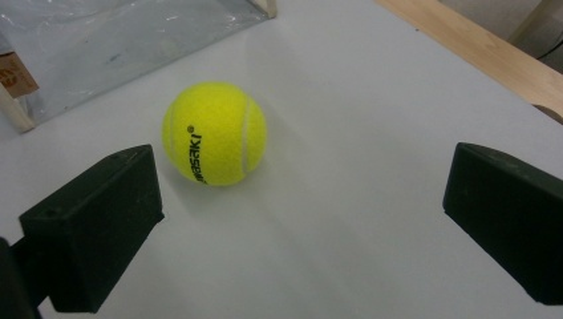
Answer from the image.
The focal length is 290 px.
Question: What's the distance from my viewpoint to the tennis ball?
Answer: 16.1 cm.

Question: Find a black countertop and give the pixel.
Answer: I can't answer that: there isn't a black countertop in the photo.

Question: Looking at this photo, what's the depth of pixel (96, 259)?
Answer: 6.1 cm.

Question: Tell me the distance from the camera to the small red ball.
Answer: I don't see a small red ball.

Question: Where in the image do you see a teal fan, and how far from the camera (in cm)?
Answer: I can't see the teal fan here.

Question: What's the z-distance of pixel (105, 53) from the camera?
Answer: 26.6 cm.

